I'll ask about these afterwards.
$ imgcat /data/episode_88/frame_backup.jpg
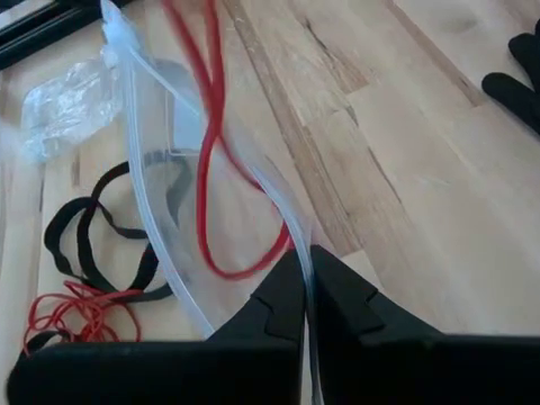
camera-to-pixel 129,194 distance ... 33.7 cm
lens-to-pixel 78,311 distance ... 28.9 cm
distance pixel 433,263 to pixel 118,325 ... 22.8 cm
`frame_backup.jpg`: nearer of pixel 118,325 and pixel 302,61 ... pixel 118,325
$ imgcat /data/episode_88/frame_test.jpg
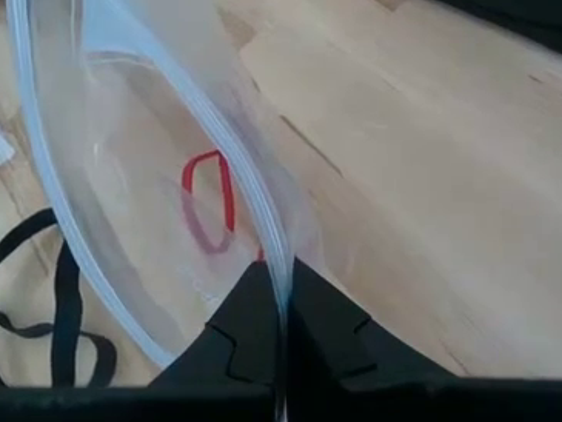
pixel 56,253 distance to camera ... 32.9 cm
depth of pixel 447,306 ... 22.1 cm
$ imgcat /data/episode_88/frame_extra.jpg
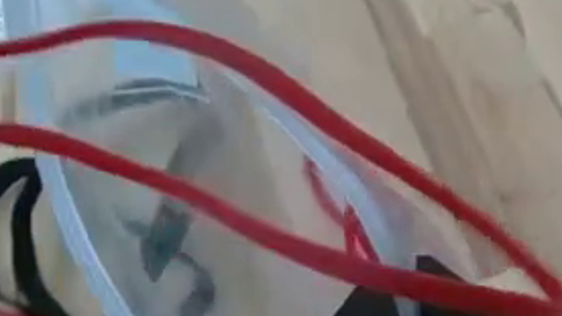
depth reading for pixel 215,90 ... 33.7 cm
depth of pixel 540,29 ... 28.6 cm
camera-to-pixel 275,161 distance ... 30.3 cm
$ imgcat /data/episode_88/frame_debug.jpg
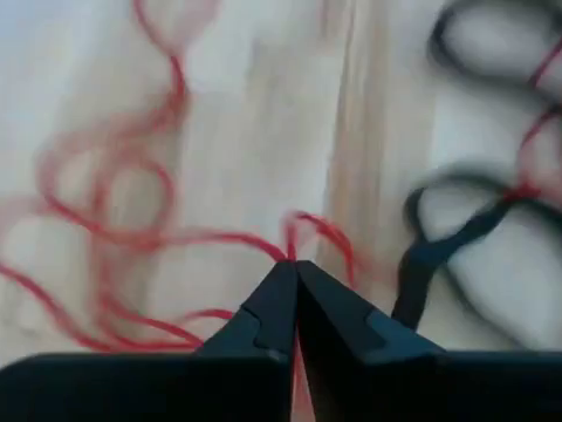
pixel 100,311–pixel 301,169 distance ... 10.7 cm
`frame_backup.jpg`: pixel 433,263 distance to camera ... 22.8 cm
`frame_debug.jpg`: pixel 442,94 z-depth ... 17.7 cm
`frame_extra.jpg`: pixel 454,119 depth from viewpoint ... 28.0 cm
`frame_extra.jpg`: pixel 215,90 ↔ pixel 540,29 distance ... 15.8 cm
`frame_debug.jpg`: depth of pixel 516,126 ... 17.5 cm
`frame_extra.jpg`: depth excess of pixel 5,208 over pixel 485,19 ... 5.0 cm
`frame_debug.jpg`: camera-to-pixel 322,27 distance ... 18.3 cm
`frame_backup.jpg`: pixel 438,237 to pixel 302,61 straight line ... 21.2 cm
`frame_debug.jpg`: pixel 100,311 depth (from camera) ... 15.8 cm
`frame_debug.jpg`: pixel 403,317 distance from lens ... 15.5 cm
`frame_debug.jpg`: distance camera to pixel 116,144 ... 17.2 cm
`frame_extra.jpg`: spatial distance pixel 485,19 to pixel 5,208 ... 25.6 cm
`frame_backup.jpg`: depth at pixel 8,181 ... 40.2 cm
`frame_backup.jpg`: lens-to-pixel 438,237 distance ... 23.5 cm
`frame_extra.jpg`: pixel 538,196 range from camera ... 24.8 cm
